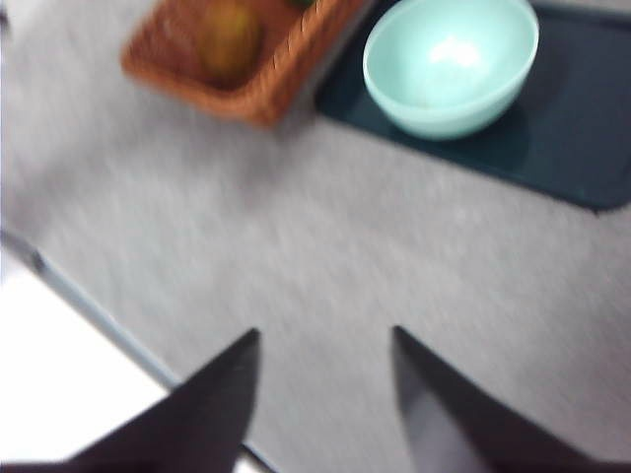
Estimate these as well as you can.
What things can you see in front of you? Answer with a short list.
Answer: bowl, dark tray, brown basket with a yellowish-brown item
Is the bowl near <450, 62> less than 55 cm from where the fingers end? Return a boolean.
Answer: true
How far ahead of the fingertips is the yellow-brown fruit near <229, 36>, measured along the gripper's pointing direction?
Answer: about 34.6 cm
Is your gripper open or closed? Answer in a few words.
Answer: It is open.
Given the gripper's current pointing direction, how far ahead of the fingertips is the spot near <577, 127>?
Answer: about 22.2 cm
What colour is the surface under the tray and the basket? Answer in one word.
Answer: Grey
